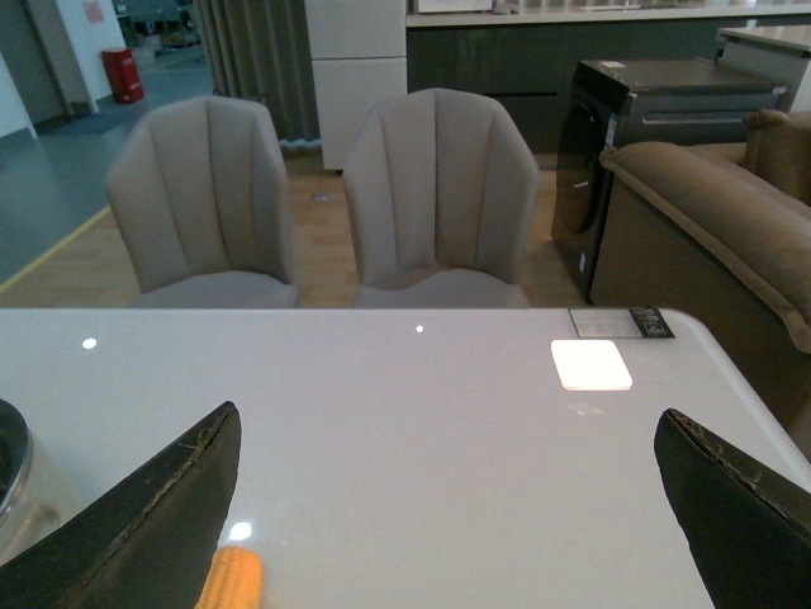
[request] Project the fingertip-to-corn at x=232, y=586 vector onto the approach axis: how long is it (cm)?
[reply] 14.1 cm
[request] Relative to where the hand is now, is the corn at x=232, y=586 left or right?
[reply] left
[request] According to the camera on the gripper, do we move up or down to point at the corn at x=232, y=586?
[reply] down
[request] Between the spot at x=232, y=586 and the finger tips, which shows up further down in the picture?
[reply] the spot at x=232, y=586
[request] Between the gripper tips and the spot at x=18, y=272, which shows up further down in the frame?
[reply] the gripper tips
